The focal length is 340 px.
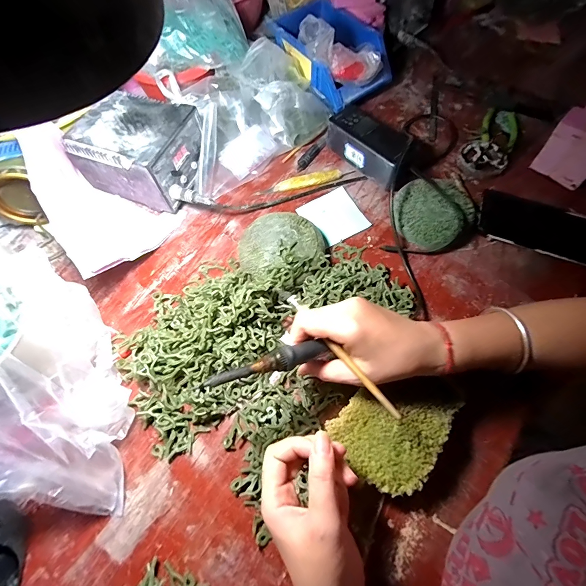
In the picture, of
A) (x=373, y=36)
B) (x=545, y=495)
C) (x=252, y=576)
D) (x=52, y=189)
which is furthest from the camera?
(x=373, y=36)

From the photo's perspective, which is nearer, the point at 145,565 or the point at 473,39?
the point at 145,565

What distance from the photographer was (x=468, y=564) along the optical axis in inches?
9.27

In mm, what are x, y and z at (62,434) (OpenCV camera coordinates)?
(-194, 119, 285)

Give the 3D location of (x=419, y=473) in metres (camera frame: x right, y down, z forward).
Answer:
(0.115, 0.164, 0.308)

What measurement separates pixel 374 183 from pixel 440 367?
29.8 centimetres

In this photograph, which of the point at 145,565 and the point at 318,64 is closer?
the point at 145,565

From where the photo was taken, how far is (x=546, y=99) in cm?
55.7

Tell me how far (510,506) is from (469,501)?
4.27 inches

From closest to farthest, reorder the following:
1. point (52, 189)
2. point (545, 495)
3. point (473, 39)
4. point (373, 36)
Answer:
point (545, 495), point (52, 189), point (373, 36), point (473, 39)

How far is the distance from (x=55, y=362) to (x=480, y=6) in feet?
3.41

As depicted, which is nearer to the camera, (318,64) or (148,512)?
(148,512)

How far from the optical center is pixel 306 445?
282 mm

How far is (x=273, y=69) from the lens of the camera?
505 millimetres

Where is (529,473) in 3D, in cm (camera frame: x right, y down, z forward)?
(16.9, 12.9, 24.1)

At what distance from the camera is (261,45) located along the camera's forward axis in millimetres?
502

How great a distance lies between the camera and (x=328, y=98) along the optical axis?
1.708 ft

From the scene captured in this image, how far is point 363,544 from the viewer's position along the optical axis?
314 millimetres

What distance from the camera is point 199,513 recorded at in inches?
12.78

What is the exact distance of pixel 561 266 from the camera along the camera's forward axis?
0.44 metres

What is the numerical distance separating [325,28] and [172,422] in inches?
21.16

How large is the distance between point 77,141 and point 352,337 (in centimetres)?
40.8

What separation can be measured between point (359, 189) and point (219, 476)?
0.41 m
